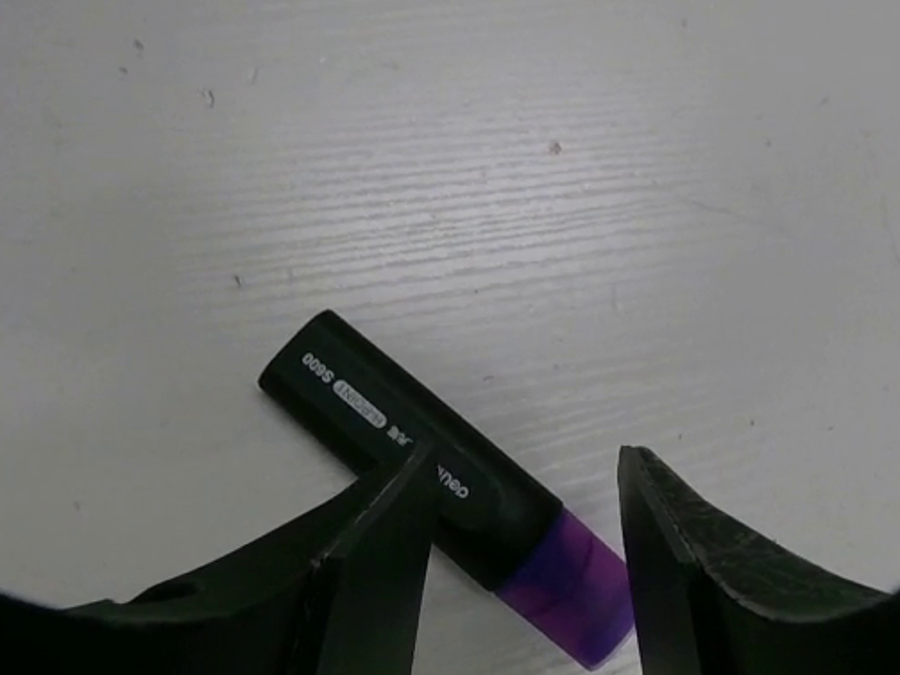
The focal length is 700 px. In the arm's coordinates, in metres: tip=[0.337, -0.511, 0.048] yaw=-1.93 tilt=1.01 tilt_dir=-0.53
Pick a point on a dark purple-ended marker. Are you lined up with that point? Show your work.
Dark purple-ended marker: pixel (505, 529)
Going straight down, the gripper lands at: (509, 458)
Gap right in the picture ≈ -0.001 m
Gap up in the picture ≈ -0.017 m
Picture right, in the arm's axes = (cos(yaw), sin(yaw)) = (cos(-1.93), sin(-1.93)) = (-0.352, -0.936)
Picture up, in the arm's axes = (-sin(yaw), cos(yaw)) = (0.936, -0.352)
Move = gap right × picture right + gap up × picture up = -0.001 × (-0.352, -0.936) + (-0.017) × (0.936, -0.352) = (-0.016, 0.007) m
Target = tip + move = (0.337, -0.511) + (-0.016, 0.007) = (0.321, -0.504) m
Length of the move = √((-0.016)² + 0.007²) = 0.017 m
Lined up (within 0.02 m)? 0.017 < 0.02, so yes
